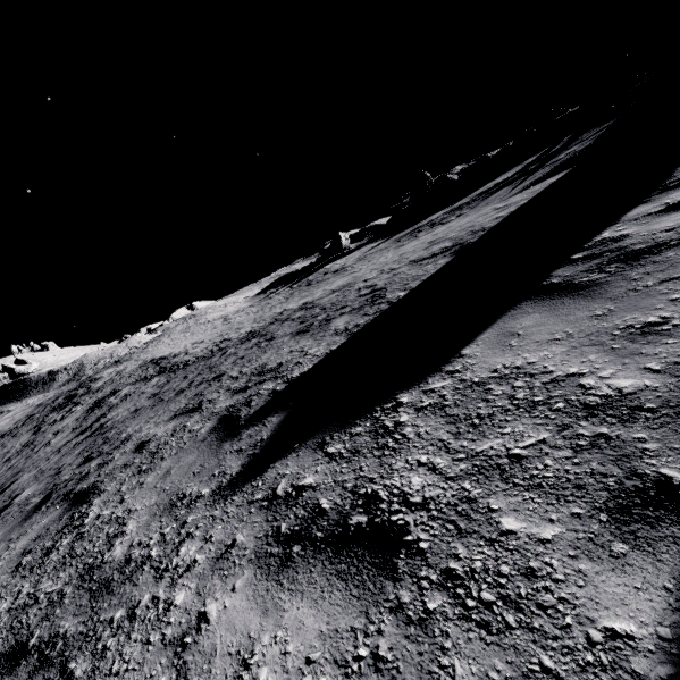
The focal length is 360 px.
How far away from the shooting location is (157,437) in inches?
248

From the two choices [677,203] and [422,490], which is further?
[677,203]

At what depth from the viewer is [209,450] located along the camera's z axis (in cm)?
441

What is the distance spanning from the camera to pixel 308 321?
990 centimetres

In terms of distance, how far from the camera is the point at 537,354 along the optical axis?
2.73 m

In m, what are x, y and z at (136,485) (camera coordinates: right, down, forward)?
(-2.58, 1.84, 4.57)

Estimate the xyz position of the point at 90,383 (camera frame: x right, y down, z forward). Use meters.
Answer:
(-19.64, 3.40, 28.36)

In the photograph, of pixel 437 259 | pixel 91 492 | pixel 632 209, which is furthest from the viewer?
pixel 437 259

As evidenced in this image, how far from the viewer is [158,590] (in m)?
2.43

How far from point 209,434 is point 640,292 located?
4.93 m

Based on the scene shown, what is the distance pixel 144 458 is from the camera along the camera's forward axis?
552cm

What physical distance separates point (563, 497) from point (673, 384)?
895 mm

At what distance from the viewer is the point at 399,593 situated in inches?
62.3

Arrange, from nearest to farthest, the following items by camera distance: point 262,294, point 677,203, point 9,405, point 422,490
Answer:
point 422,490 < point 677,203 < point 262,294 < point 9,405

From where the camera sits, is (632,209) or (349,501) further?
(632,209)

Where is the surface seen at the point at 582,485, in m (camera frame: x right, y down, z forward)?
(1.08, 0.64, 1.61)

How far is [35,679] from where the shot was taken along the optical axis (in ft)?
7.30

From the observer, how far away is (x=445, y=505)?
6.19ft

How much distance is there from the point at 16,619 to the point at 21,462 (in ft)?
48.1

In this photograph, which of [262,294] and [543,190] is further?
[262,294]

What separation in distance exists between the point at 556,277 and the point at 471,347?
55.1 inches

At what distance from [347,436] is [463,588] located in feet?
5.39

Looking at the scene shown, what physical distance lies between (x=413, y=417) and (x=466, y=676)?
66.3 inches
